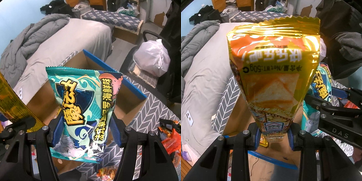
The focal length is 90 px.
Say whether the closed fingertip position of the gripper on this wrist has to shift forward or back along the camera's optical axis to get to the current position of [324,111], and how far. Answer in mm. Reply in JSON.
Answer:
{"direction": "back", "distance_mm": 38}

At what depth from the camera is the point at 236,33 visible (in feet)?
0.120

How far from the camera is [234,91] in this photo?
304mm

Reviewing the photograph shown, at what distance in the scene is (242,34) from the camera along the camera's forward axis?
3.6 cm

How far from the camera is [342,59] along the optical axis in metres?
0.440

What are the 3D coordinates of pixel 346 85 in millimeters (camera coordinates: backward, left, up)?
(-707, -852, 63)

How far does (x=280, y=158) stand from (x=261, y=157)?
0.073 m

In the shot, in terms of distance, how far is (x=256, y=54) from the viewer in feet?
0.111

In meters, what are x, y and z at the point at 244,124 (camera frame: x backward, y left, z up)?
(-0.271, 0.093, -0.114)

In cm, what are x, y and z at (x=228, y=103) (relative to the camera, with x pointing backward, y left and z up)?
(-28.8, 15.8, -4.7)

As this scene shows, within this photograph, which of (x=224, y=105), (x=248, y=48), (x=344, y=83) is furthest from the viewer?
(x=344, y=83)

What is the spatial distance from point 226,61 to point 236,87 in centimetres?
48.1

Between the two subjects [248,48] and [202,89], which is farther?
[202,89]

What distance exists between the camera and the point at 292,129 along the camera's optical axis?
85mm

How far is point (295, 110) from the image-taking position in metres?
0.061

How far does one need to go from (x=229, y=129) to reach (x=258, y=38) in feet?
0.759

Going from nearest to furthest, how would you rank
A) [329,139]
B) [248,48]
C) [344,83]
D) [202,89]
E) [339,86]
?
[248,48] → [329,139] → [339,86] → [202,89] → [344,83]

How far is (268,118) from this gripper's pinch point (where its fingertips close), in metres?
0.064

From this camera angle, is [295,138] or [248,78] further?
[295,138]

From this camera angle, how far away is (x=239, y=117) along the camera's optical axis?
241 millimetres

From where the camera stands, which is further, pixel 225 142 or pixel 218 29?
pixel 218 29

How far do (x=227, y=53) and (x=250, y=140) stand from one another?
2.670 ft

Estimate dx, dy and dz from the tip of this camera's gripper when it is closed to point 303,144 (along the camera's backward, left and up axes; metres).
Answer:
(0.068, -0.026, -0.008)

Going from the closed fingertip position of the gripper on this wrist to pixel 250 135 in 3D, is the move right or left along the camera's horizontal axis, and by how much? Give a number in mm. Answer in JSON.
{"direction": "left", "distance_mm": 24}

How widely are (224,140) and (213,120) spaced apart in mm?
331

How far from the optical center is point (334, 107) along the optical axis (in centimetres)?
8.3

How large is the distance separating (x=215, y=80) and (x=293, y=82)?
2.325ft
